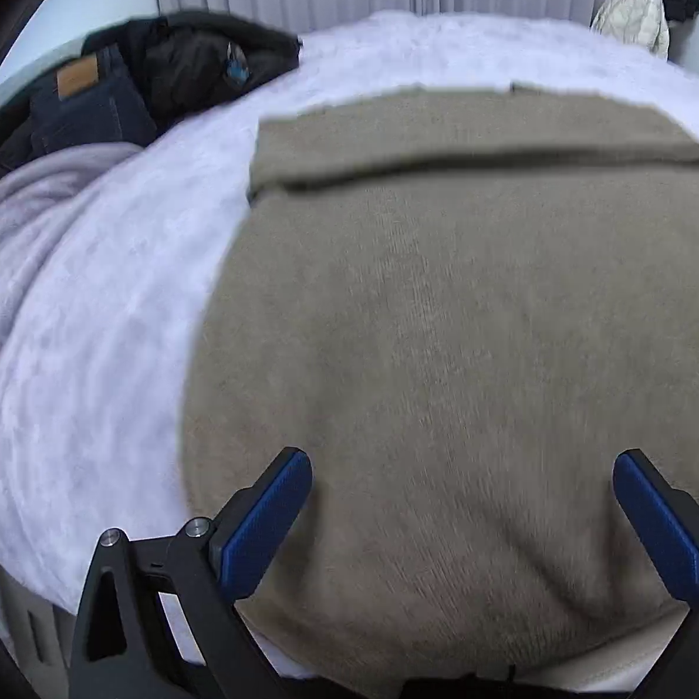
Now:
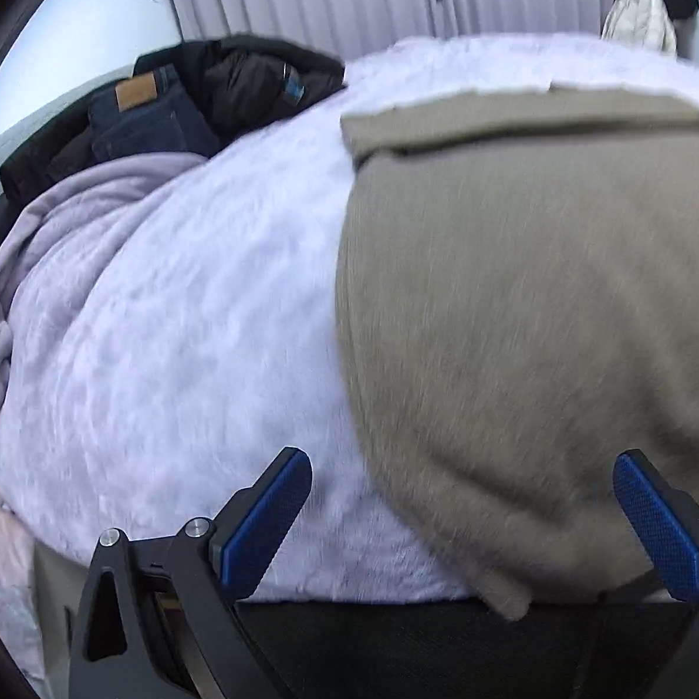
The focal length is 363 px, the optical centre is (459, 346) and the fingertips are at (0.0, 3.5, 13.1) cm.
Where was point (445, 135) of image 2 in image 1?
[349, 167]
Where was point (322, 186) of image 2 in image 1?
[207, 231]
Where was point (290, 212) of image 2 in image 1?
[170, 270]
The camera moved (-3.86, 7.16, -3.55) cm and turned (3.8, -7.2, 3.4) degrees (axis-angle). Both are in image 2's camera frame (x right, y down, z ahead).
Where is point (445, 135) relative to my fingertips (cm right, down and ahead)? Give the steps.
Match in image 1: (349, 167)
Lens distortion: too large to triangulate
Estimated depth ≈ 26.4 cm
Right of the camera ≈ -1.2 cm
Down from the camera ≈ -17.4 cm
From the fingertips = (right, down, depth) - fingertips = (-1.2, -17.4, 26.4) - (0.0, 3.5, 13.1) = (-1.2, -20.9, 13.3) cm
Between the fingers? no
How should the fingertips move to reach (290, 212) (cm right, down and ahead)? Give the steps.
Match in image 1: (170, 270)
Lens distortion: significant, but it mostly cancels in the depth
Corrected for the turn = (170, 270) rotated by (-3.8, 7.2, -3.4) degrees = (237, 314)
Parallax in y = 314 - 212 = 102 px
Pixels from centre = 314 - 346 = -32 px
Depth = (focal length × move down - pixels from centre × move ahead) / parallax = (363 × 7.16 - (-32) × (-3.55)) / 102 = (2599.08 - 113.6) / 102 = 2485.48 / 102 = 24.4 cm
Right of the camera ≈ -13.0 cm
Down from the camera ≈ -10.3 cm
From the fingertips = (right, down, depth) - fingertips = (-13.0, -10.3, 24.4) - (0.0, 3.5, 13.1) = (-13.0, -13.8, 11.3) cm
Between the fingers? no
